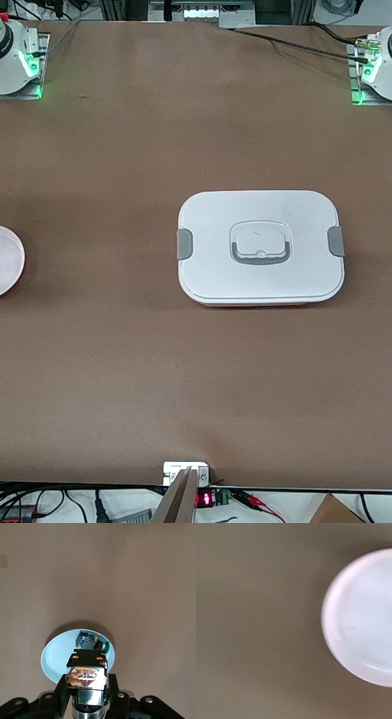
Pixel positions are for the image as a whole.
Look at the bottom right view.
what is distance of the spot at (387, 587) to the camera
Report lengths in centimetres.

38 centimetres

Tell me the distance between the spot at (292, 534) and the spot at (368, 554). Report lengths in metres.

0.09 metres

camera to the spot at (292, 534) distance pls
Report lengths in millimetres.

390 millimetres

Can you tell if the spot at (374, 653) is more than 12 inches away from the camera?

Yes

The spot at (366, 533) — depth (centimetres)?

37 centimetres

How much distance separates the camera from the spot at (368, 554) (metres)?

0.35 metres

